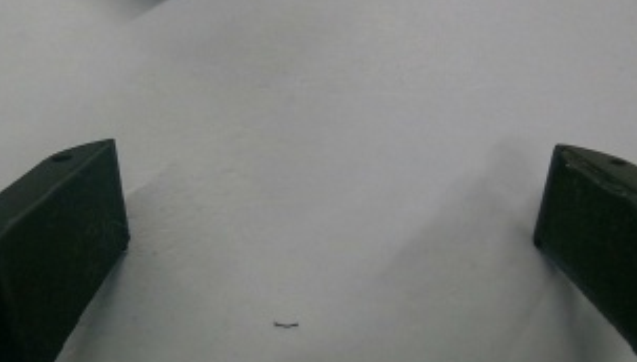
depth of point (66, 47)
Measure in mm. 117
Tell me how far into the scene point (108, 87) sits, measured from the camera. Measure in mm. 113
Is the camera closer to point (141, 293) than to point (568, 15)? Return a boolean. True
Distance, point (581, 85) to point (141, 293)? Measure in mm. 119
